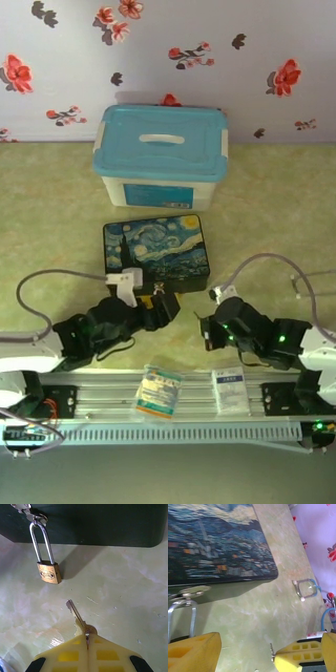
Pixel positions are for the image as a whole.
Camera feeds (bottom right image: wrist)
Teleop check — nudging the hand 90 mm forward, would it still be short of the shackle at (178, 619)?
Nope.
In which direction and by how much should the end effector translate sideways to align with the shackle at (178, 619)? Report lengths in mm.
Probably 107 mm to the left.
